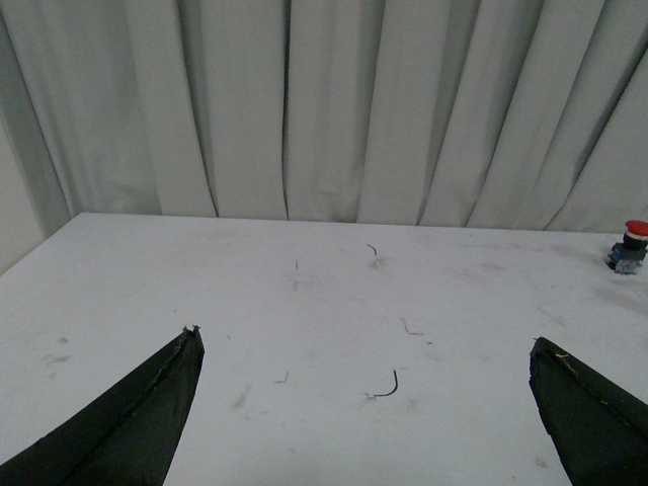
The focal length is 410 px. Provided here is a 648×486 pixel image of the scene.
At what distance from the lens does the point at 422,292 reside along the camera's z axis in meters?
0.553

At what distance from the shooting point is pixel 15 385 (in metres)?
0.399

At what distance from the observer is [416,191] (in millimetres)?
659

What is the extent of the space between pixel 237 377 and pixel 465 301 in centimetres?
31.1

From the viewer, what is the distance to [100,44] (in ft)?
1.766

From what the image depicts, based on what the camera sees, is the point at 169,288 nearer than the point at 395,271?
Yes

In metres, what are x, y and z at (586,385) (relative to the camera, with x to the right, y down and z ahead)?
(0.053, 0.028, 0.081)

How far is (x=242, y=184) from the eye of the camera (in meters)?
0.659

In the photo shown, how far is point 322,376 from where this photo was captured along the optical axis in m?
0.421

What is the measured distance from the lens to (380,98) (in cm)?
56.1

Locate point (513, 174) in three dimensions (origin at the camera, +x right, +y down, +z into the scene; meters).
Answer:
(0.300, -0.117, 0.635)

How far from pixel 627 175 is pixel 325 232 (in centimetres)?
49.0

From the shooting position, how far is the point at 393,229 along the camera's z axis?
70.2 centimetres

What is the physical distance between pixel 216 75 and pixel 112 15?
0.479 feet

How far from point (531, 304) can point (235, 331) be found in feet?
1.271

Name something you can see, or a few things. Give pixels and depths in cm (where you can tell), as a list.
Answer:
- wire scrap (396, 385)
- red-capped switch (630, 246): 58.8 cm

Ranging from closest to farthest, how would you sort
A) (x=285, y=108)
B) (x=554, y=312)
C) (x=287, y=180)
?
(x=554, y=312)
(x=285, y=108)
(x=287, y=180)

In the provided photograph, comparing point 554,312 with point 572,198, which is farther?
point 572,198
